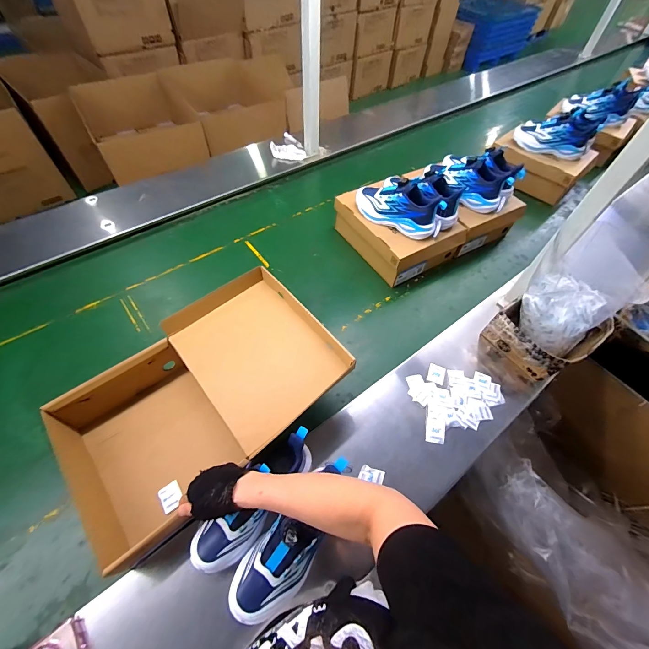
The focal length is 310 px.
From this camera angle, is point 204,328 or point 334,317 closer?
point 204,328

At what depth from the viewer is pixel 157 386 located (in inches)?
27.25

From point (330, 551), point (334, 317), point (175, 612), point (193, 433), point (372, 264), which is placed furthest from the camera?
point (372, 264)

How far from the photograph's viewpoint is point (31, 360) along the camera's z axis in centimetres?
73.6

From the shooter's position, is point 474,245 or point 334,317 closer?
point 334,317

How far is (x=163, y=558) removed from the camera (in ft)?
1.687

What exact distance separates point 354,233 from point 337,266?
10.8 centimetres

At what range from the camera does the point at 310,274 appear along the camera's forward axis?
89.1 cm

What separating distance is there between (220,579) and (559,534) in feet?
2.158

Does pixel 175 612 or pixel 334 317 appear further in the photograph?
pixel 334 317

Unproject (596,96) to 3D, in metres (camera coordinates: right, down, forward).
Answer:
(1.056, -0.887, 1.211)

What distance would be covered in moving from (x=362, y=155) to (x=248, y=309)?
0.988 metres

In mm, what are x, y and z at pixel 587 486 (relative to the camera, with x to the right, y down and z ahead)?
(839, 515, 991)

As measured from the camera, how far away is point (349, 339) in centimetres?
78.1

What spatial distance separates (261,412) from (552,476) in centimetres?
82.4

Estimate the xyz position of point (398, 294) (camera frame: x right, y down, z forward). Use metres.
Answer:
(0.207, -0.083, 0.865)

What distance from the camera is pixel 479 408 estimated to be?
0.652 metres

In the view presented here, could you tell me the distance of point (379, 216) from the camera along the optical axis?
0.836m

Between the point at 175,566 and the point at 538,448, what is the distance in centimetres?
88.6

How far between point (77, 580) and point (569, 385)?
4.218 ft

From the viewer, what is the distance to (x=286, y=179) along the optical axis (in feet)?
3.867

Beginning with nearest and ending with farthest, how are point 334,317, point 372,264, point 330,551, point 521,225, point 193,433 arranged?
point 330,551 < point 193,433 < point 334,317 < point 372,264 < point 521,225

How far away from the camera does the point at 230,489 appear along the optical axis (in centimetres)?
41.5
